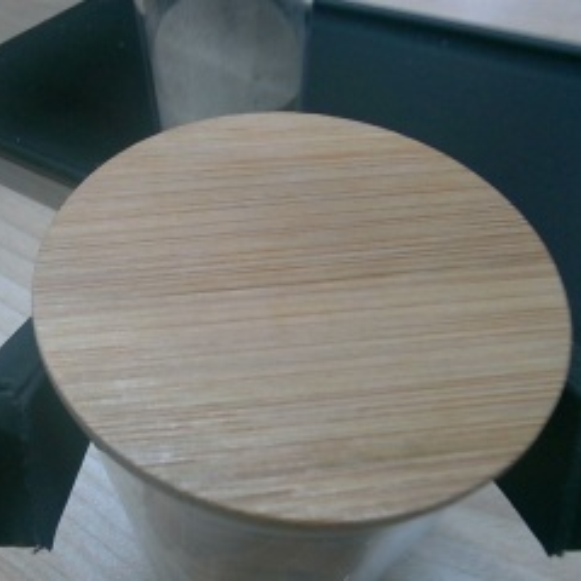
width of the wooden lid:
6.7cm
